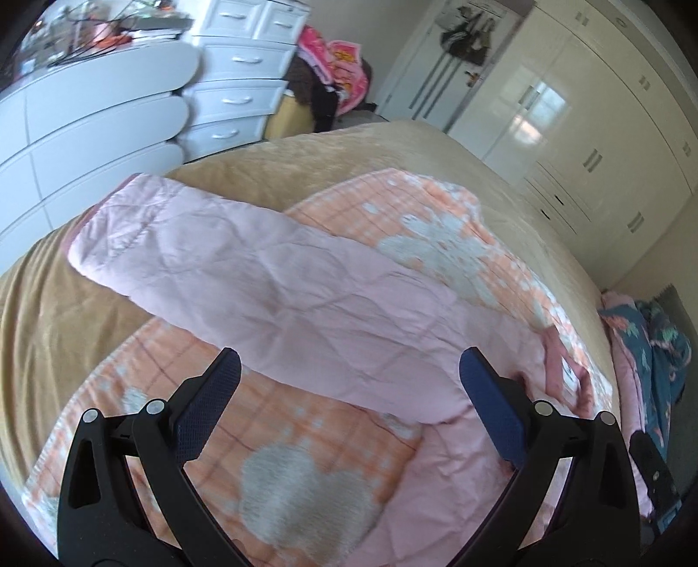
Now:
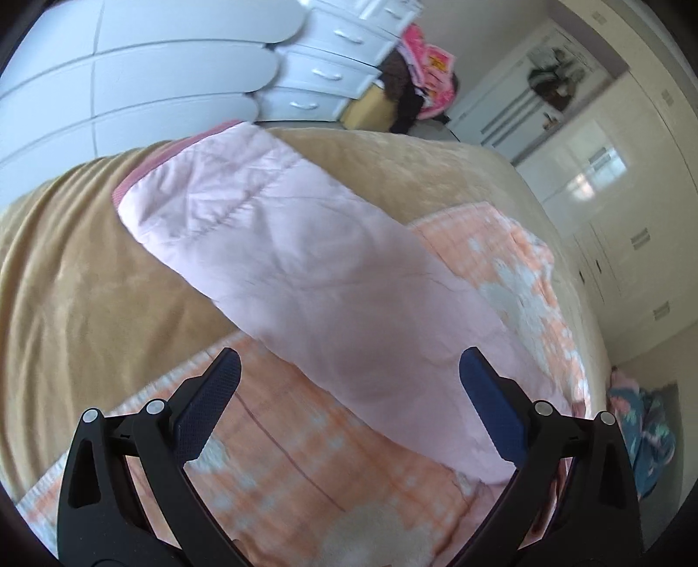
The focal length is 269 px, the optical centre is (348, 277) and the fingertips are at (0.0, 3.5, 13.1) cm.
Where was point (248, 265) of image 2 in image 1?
[143, 267]
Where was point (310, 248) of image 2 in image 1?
[183, 246]
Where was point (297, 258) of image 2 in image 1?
[174, 255]
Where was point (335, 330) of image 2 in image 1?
[201, 295]
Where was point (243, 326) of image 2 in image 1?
[147, 309]
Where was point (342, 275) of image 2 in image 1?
[207, 257]
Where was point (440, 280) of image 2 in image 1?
[308, 243]
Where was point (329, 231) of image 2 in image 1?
[198, 231]
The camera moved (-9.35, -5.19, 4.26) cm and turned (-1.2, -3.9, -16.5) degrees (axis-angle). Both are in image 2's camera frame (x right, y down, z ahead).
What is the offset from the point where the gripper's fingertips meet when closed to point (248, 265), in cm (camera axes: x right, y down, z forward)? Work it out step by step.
Match in image 1: (143, 267)
Lens distortion: too large to triangulate
Depth: about 14.7 cm
Right of the camera: about -5.8 cm
Down from the camera: about -0.7 cm
From the fingertips = (right, down, depth) - fingertips = (-5.8, -0.7, 14.7) - (0.0, 3.5, 13.1) = (-5.8, -4.2, 1.6) cm
If I closed now, would that point be between the fingertips? no
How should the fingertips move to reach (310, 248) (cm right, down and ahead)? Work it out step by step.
Match in image 1: (183, 246)
Lens distortion: too large to triangulate
Depth: about 17.1 cm
Right of the camera = (x - centre x) * depth / focal length = (310 - 348) * 17.1 / 269 = -2.4 cm
Down from the camera = (y - centre y) * depth / focal length = (248 - 277) * 17.1 / 269 = -1.8 cm
From the fingertips = (right, down, depth) - fingertips = (-2.4, -1.8, 17.1) - (0.0, 3.5, 13.1) = (-2.4, -5.3, 4.0) cm
If I closed now, would that point be between the fingertips? no
